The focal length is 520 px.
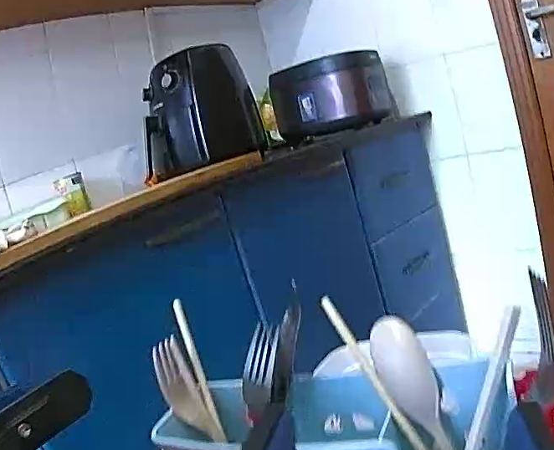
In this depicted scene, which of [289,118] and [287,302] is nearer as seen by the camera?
[287,302]

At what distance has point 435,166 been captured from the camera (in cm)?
144.7

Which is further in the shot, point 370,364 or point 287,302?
point 287,302

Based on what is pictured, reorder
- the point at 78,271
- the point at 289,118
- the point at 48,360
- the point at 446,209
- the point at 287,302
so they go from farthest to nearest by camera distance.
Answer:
1. the point at 446,209
2. the point at 289,118
3. the point at 287,302
4. the point at 78,271
5. the point at 48,360

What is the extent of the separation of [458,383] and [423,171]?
1.230 metres

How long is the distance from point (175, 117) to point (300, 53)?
68.7 centimetres

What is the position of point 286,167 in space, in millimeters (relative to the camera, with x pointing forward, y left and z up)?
(1011, -17, 112)

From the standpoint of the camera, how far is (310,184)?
3.479ft

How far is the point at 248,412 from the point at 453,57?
1.273 meters

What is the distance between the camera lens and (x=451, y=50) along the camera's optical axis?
4.292 feet

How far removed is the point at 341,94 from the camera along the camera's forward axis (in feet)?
4.112

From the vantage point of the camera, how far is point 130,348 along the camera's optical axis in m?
0.733

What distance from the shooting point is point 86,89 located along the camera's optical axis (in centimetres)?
124.0

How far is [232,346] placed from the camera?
870 millimetres

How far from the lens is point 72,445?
63.8 cm

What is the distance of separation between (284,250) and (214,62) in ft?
1.526

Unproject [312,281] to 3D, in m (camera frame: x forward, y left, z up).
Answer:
(1.036, -0.072, -0.114)

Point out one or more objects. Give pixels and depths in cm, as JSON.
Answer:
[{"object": "wooden fork", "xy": [180, 381], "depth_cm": 28.8}, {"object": "white spoon", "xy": [410, 381], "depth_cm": 24.0}]
